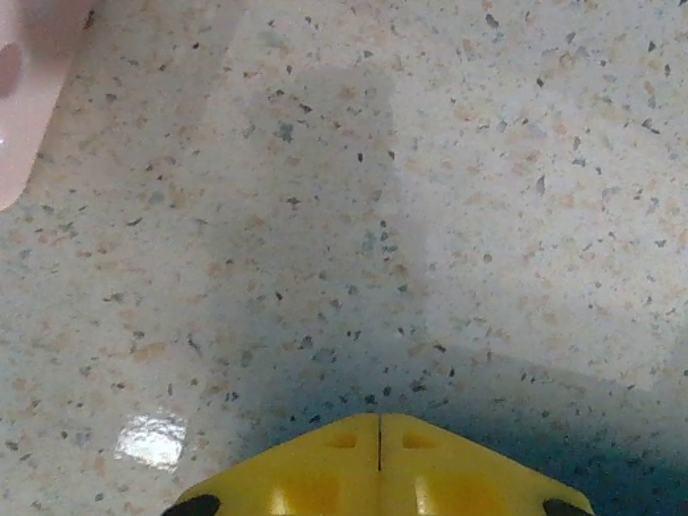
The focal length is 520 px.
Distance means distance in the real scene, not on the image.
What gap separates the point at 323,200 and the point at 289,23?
0.125ft

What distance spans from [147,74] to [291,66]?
0.099ft

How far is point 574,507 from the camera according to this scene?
0.060 metres

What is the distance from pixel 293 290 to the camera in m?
0.122

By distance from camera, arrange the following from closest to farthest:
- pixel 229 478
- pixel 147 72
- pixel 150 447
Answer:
pixel 229 478 → pixel 147 72 → pixel 150 447

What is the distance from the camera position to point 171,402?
0.128 m

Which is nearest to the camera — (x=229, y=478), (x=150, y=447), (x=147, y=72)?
(x=229, y=478)

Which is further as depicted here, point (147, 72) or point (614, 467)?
point (614, 467)

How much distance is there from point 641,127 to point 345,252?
0.075 metres

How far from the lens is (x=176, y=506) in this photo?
63 mm

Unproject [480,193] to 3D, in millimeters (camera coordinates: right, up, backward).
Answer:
(32, 15, -118)

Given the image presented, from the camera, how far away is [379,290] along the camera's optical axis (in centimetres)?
12.3

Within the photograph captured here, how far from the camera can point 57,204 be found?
11.5 centimetres

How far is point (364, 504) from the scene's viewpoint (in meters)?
0.062

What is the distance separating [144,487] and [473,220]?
4.16 inches

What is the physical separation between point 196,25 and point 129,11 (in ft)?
0.044

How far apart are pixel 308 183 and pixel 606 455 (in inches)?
4.26

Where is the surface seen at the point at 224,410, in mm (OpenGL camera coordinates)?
(-29, -38, -129)

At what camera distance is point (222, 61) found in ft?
0.358

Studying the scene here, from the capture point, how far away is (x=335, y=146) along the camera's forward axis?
0.114 metres

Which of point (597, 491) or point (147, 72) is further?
point (597, 491)

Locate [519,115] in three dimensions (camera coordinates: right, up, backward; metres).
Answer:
(0.040, 0.032, -0.114)
